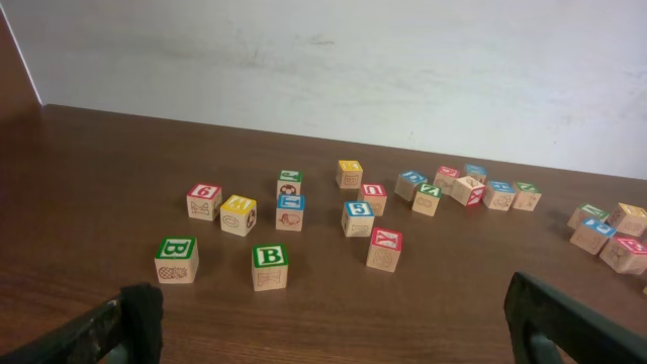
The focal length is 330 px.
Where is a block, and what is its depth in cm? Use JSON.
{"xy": [176, 258], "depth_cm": 28.2}
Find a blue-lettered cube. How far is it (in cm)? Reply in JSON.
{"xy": [290, 203], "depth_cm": 37.1}
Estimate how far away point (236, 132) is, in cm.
59.9
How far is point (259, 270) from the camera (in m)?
0.287
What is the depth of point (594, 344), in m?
0.061
